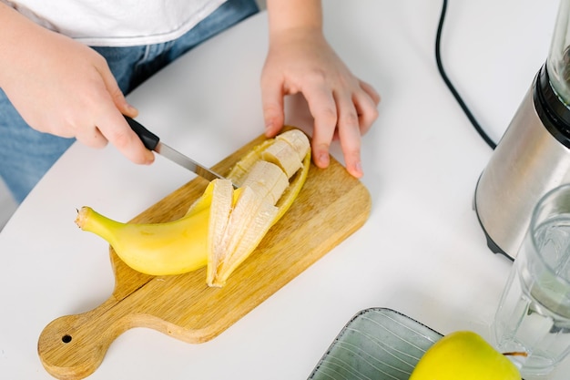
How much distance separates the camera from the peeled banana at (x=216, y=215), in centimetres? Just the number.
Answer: 70.9
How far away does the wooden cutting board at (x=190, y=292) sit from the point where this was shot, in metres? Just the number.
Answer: 0.713
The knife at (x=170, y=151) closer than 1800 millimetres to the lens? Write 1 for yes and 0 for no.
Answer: 1
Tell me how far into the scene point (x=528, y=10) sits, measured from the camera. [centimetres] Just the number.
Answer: 88.3
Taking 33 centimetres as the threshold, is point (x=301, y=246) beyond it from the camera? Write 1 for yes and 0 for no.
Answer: 1
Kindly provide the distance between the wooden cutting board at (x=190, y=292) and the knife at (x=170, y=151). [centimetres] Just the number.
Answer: 10.7
